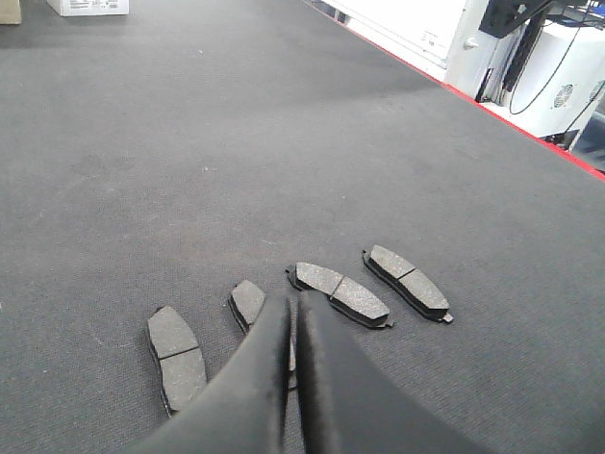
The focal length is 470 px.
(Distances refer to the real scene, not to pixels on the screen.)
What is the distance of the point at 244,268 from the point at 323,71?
60.2 cm

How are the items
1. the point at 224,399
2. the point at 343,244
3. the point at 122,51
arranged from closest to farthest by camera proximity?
the point at 224,399 < the point at 343,244 < the point at 122,51

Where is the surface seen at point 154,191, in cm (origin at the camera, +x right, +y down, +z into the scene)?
(-17.2, -4.1, 55.0)

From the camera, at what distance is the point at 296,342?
0.107 metres

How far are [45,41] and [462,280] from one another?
792 millimetres

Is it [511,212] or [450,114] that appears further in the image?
[450,114]

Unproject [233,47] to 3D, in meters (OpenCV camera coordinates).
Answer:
(-0.143, -0.372, 0.970)

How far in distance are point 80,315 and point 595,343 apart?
49.2 cm

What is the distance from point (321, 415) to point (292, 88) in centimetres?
83.2

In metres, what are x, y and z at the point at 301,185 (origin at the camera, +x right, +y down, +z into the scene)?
(-0.001, -0.055, 0.616)

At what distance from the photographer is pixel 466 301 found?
1.655ft

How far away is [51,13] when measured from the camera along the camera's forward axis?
92.9 cm

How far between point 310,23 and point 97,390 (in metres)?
1.073

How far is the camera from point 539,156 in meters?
0.811

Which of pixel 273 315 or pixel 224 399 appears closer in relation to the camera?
pixel 224 399

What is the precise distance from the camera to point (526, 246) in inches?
23.69

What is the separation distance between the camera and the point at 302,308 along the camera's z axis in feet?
0.378

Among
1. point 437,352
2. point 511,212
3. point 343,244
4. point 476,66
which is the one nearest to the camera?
point 437,352

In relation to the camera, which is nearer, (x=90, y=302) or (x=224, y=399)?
(x=224, y=399)

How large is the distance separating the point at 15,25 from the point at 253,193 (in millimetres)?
635

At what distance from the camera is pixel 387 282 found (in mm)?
500

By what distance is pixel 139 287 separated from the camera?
0.439 meters

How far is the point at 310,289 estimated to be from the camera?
1.532 ft
